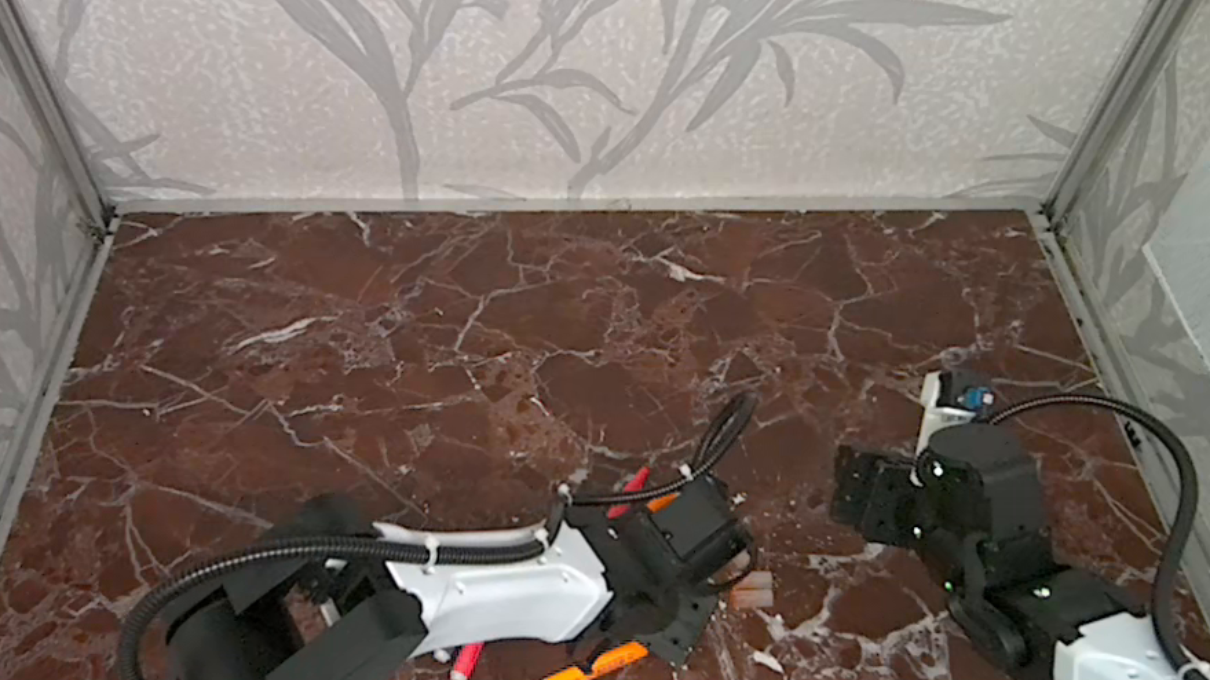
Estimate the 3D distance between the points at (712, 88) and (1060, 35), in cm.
37.7
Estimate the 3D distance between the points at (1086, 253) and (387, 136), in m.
0.868
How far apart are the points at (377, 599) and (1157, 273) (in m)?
0.787
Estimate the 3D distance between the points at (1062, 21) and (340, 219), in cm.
84.3
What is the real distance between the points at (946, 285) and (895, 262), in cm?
6.2
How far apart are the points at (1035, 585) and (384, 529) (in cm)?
41.0
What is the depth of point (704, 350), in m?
1.109
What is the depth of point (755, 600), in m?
0.914
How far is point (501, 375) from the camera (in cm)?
108.6
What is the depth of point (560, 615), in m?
0.621
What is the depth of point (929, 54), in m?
1.126
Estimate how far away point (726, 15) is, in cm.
108.6
